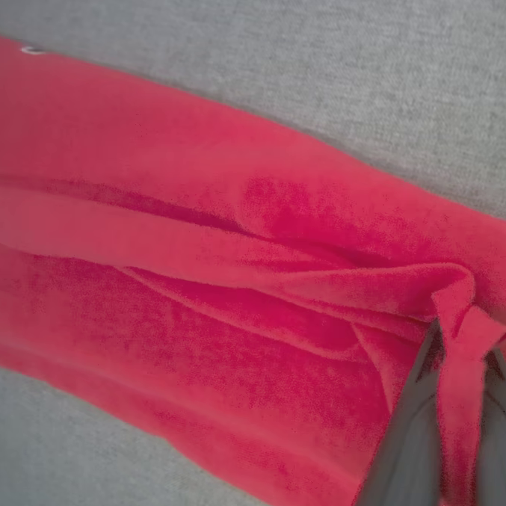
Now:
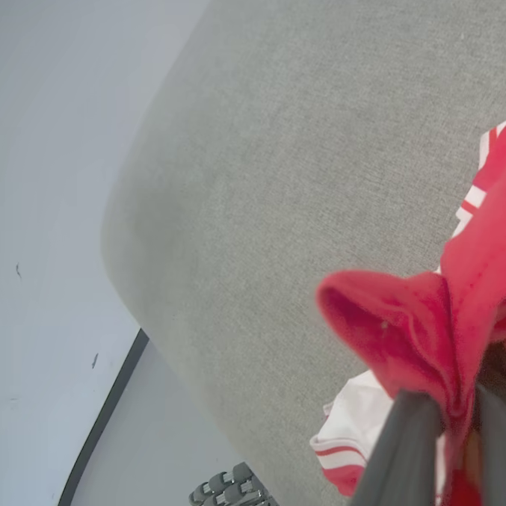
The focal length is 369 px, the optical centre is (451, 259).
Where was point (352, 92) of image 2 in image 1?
out of view
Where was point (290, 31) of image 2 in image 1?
out of view
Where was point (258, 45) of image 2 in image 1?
out of view
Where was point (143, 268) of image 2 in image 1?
out of view
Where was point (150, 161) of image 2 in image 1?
out of view
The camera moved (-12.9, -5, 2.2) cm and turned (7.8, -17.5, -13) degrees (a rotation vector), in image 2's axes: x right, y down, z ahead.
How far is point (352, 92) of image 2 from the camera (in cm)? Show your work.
Same point in image 1: out of view, so can't triangulate
Depth: about 22.9 cm
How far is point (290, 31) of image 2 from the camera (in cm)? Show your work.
Same point in image 1: out of view, so can't triangulate
Depth: about 28.8 cm
